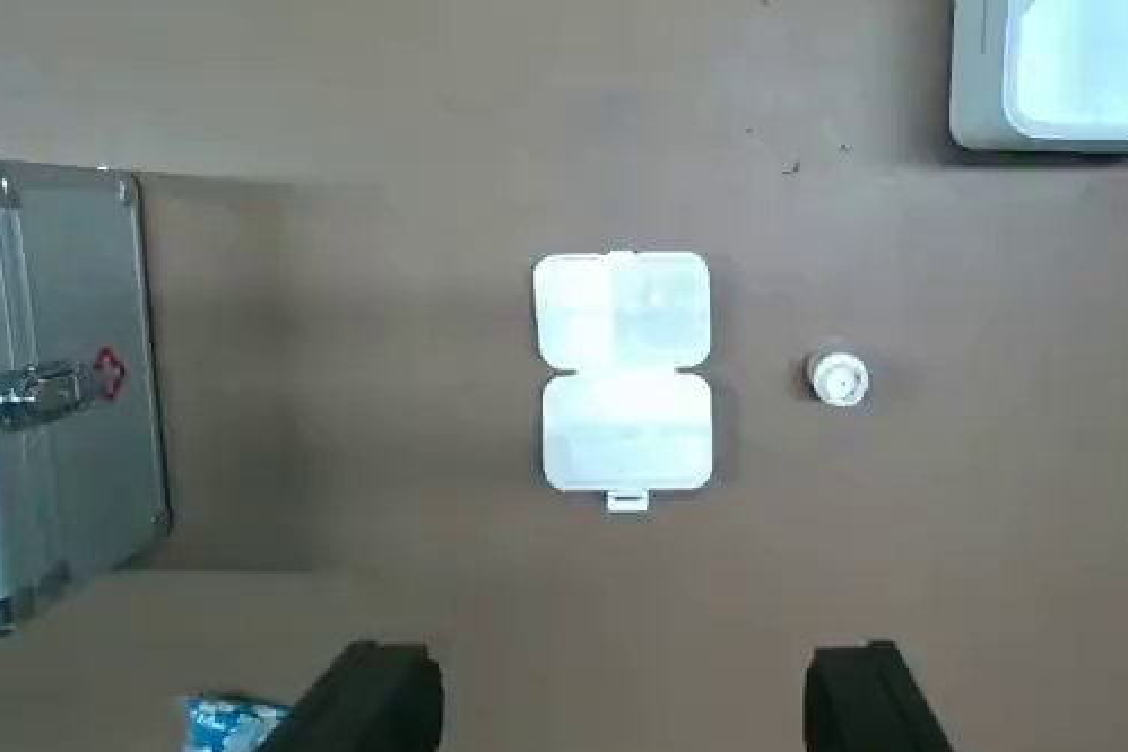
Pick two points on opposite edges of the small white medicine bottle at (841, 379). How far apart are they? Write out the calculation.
Actual size: about 3.9 cm
Edges: (805, 379), (869, 379)
Apparent size = 869 - 805 = 64 px
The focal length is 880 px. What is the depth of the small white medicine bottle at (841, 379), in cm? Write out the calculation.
Distance = focal length * actual size / apparent size = 880 * 3.9 / 64 = 53.6 cm
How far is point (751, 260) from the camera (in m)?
0.57
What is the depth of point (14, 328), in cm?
45.4
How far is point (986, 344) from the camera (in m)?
0.58
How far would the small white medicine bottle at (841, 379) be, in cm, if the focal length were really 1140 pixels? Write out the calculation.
Distance = focal length * actual size / apparent size = 1140 * 3.9 / 64 = 69.5 cm
